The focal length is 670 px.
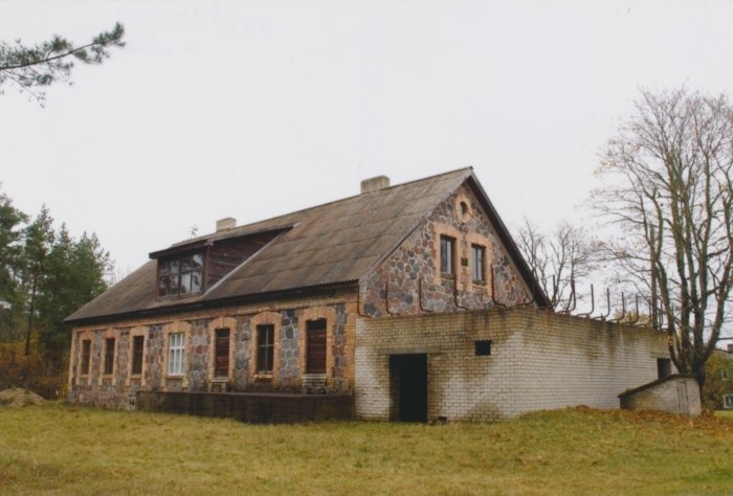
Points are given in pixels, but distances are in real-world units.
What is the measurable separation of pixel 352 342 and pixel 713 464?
9.17 meters

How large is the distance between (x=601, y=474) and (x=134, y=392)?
1884 centimetres

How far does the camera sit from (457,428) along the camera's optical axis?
13727 millimetres

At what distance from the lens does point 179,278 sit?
2364 centimetres

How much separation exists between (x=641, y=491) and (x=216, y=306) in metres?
15.6

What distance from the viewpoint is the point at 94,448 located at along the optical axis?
12.3 m

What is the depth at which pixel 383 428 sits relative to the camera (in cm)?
1461

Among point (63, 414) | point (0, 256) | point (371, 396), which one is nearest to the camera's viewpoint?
point (371, 396)

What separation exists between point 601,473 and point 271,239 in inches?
657

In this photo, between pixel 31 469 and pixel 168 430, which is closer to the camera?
pixel 31 469

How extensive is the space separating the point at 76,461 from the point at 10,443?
3669 millimetres

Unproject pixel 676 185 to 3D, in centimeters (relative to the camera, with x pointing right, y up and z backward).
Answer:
(1028, 206, -2227)

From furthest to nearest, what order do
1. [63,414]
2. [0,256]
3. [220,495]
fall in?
[0,256] → [63,414] → [220,495]

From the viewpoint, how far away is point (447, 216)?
20734 mm

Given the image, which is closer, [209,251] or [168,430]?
[168,430]

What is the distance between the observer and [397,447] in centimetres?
1188

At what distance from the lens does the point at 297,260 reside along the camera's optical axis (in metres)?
20.8

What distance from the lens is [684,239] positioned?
22109mm

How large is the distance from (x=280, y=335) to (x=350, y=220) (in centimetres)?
497

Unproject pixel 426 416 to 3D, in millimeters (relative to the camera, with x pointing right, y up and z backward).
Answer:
(1551, -4355, -17312)

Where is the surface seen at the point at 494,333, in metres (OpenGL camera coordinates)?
(2.82, -1.88, -14.80)

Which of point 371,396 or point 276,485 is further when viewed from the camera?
point 371,396

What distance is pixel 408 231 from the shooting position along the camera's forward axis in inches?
746
